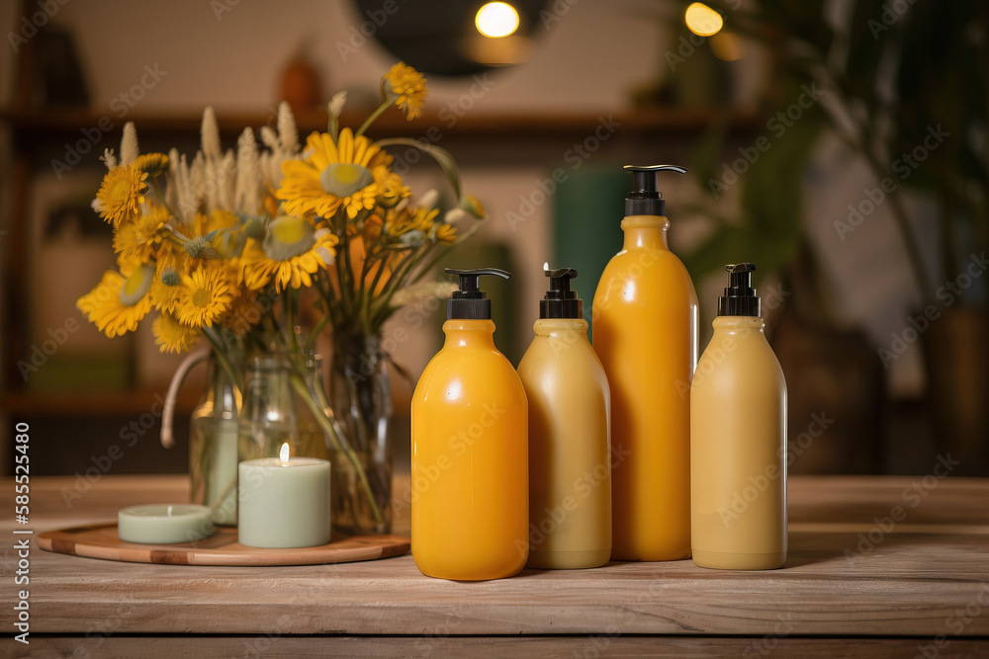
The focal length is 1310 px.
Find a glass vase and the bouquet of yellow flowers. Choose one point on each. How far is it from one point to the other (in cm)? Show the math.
Glass vase: at (360, 437), depth: about 93.8 cm
Bouquet of yellow flowers: at (275, 236), depth: about 86.4 cm
Offset across the image: about 14.7 cm
Depth offset = 93.8 - 86.4 = 7.4 cm
Distance = sqrt(offset across the image^2 + depth offset^2) = sqrt(14.7^2 + 7.4^2) = 16.5 cm
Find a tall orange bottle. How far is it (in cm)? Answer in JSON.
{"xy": [648, 378], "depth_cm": 84.2}
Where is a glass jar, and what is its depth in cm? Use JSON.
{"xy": [215, 447], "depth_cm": 96.6}
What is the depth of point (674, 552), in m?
0.85
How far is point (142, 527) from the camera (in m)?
0.90
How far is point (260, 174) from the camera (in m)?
0.94
